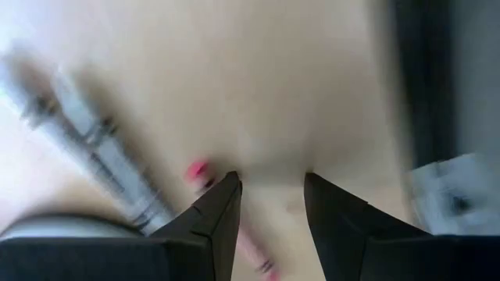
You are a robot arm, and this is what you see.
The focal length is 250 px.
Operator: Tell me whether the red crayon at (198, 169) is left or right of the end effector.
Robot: Left.
